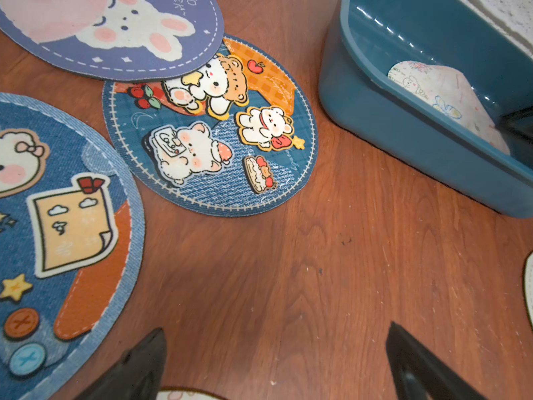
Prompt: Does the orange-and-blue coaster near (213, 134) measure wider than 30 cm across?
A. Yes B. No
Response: B

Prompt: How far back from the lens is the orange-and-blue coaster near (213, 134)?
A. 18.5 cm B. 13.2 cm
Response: A

